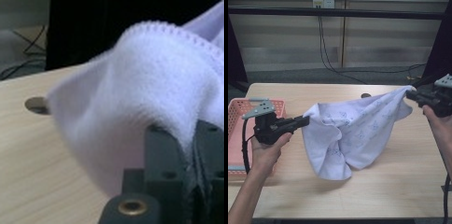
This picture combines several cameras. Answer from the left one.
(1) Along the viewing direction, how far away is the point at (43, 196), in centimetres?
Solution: 38.5 cm
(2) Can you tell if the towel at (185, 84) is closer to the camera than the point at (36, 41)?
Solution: yes
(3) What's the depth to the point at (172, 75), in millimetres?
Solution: 116 mm
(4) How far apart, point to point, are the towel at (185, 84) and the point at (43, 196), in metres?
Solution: 0.304 m
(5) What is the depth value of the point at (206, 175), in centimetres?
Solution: 7.9 cm
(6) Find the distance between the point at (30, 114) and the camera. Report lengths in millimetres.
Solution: 512 mm
